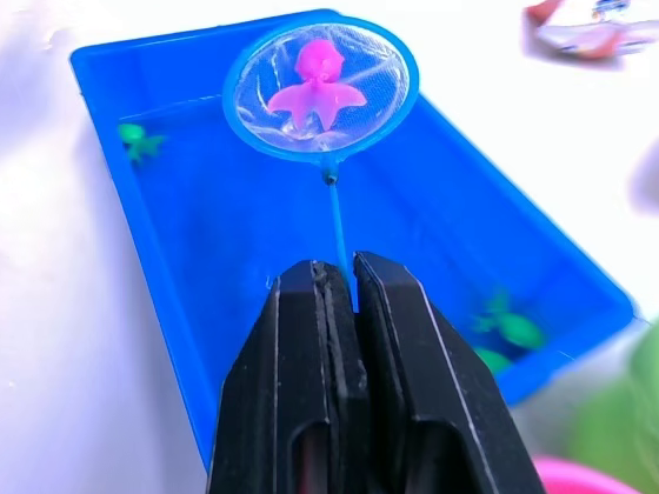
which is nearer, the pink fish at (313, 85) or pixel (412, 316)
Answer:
pixel (412, 316)
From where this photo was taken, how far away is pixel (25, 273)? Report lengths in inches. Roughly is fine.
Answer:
10 in
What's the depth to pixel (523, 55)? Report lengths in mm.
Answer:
470 mm
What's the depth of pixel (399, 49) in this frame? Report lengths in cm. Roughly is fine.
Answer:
17 cm
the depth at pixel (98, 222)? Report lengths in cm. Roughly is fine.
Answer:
28 cm
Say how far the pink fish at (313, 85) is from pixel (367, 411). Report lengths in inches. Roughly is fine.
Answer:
5 in
